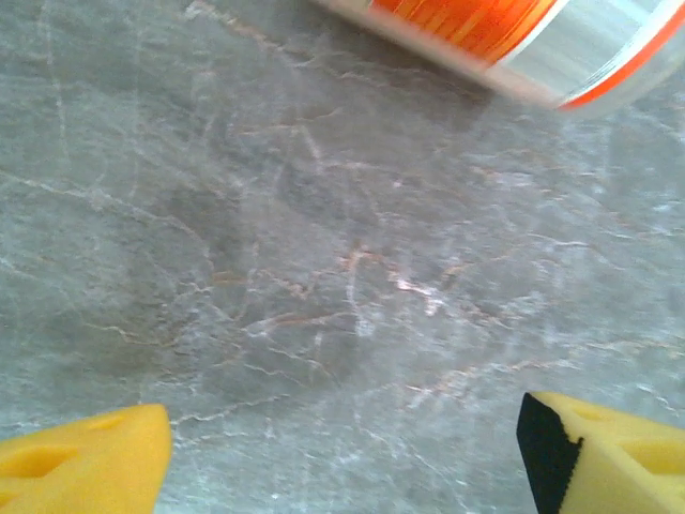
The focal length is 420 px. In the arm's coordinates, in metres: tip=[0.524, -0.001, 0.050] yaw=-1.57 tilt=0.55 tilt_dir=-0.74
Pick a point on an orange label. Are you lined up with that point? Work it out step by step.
Orange label: pixel (484, 27)
Spot straight below the gripper: (299, 368)
Offset right in the picture ≈ 0.036 m
Offset up in the picture ≈ 0.088 m
Picture right, in the arm's axes = (cos(yaw), sin(yaw)) = (cos(-1.57), sin(-1.57)) = (0.001, -1.000)
Picture up, in the arm's axes = (-sin(yaw), cos(yaw)) = (1.000, 0.001)
Move = offset right × picture right + offset up × picture up = 0.036 × (0.001, -1.000) + 0.088 × (1.000, 0.001) = (0.088, -0.036) m
Goal = tip + move = (0.524, -0.001) + (0.088, -0.036) = (0.612, -0.037) m
Distance to move = √(0.088² + (-0.036)²) = 0.095 m
Lined up (within 0.02 m)? 0.095 ≥ 0.02, so no
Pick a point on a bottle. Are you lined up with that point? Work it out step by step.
Bottle: pixel (585, 58)
Spot straight below the gripper: (299, 368)
Offset right in the picture ≈ 0.061 m
Offset up in the picture ≈ 0.082 m
Picture right, in the arm's axes = (cos(yaw), sin(yaw)) = (cos(-1.57), sin(-1.57)) = (0.001, -1.000)
Picture up, in the arm's axes = (-sin(yaw), cos(yaw)) = (1.000, 0.001)
Move = offset right × picture right + offset up × picture up = 0.061 × (0.001, -1.000) + 0.082 × (1.000, 0.001) = (0.082, -0.061) m
Goal = tip + move = (0.524, -0.001) + (0.082, -0.061) = (0.606, -0.062) m
Distance to move = √(0.082² + (-0.061)²) = 0.102 m
Lined up (within 0.02 m)? 0.102 ≥ 0.02, so no
